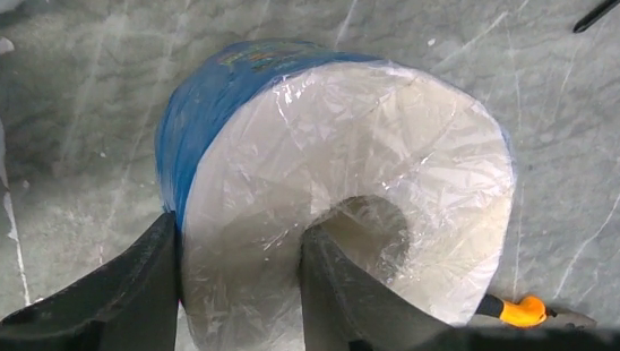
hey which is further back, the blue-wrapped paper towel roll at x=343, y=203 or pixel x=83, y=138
pixel x=83, y=138
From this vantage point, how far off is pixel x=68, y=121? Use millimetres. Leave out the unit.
209
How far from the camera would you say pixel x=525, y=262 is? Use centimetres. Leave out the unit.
33.0
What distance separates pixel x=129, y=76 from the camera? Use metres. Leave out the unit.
0.212
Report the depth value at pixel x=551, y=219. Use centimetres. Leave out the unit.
32.7
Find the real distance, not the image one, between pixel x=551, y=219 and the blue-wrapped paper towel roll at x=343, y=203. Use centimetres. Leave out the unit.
23.6
